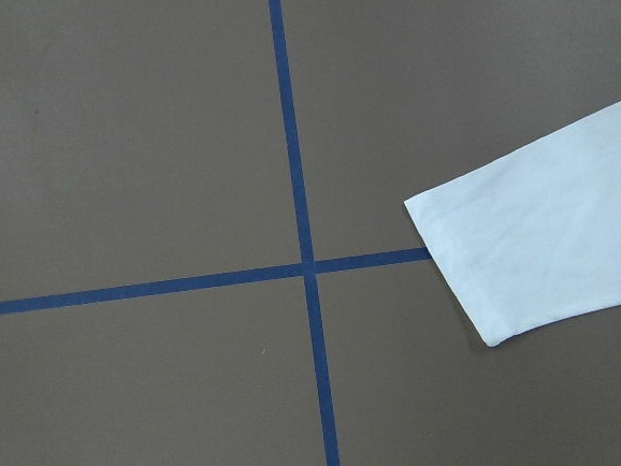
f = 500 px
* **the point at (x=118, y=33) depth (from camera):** 42.4 cm
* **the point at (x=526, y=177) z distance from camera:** 40.1 cm
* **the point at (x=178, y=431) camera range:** 38.0 cm
